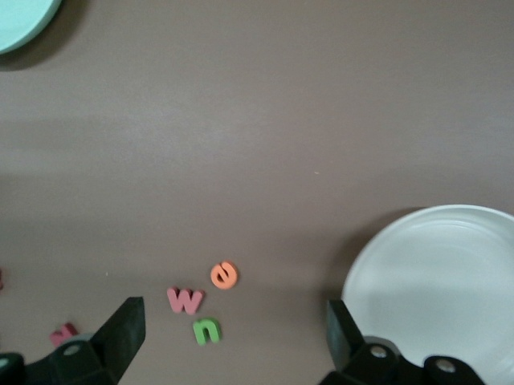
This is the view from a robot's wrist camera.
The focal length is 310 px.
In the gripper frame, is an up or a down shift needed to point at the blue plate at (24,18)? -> Up.
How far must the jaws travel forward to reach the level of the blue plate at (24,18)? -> 178 millimeters.
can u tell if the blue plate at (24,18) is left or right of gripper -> Left.
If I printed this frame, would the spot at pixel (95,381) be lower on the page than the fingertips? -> Yes.
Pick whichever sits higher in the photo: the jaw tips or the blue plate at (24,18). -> The blue plate at (24,18).
